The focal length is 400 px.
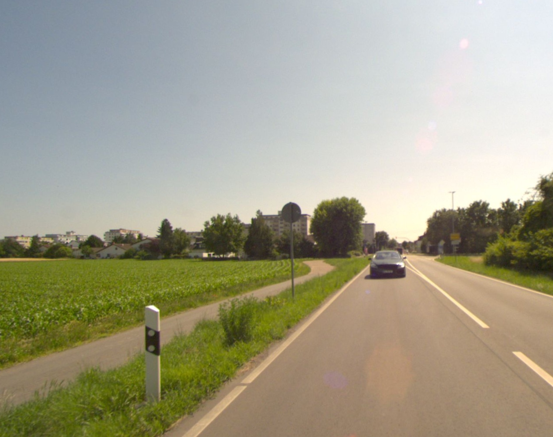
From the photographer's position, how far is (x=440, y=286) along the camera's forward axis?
611 inches

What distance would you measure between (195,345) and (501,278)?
15.8 m

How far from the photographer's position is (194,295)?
19223 millimetres

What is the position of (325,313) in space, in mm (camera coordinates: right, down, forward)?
(1363, 2466, 10146)

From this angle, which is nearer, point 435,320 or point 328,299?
point 435,320

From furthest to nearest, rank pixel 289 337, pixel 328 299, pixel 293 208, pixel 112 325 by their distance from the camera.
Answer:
pixel 112 325
pixel 328 299
pixel 293 208
pixel 289 337

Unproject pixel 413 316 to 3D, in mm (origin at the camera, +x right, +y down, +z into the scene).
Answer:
(3255, 2312, 8735)

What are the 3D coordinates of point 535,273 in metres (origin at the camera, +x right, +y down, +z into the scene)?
(13.40, 2.77, 17.70)

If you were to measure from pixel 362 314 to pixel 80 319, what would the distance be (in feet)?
27.7

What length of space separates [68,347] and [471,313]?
1004 cm

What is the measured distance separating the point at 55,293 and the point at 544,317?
29993mm

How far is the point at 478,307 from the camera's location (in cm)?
940

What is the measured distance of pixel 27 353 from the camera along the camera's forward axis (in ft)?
34.2

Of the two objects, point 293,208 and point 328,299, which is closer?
point 293,208

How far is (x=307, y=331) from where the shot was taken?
320 inches

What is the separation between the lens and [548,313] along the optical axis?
8.11m

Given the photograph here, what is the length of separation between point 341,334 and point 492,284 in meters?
11.2

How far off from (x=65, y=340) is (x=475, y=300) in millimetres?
11184

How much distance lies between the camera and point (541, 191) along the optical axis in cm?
1963

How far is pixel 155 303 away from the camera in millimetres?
17868

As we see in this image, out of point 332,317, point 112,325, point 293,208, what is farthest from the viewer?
point 112,325

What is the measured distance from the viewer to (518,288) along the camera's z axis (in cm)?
1364

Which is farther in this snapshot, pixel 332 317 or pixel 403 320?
pixel 332 317
